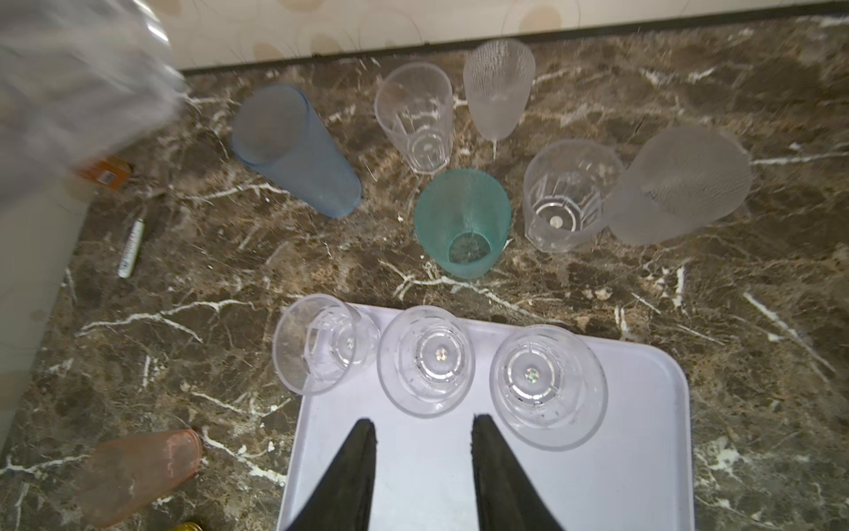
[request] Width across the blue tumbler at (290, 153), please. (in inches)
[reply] The blue tumbler at (290, 153) is approximately 2.9 inches in width.
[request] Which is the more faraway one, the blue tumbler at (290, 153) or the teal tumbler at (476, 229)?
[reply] Of the blue tumbler at (290, 153) and the teal tumbler at (476, 229), the one with the larger depth is the teal tumbler.
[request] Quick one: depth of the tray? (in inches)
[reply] The estimated depth of the tray from the camera is 10.7 inches.
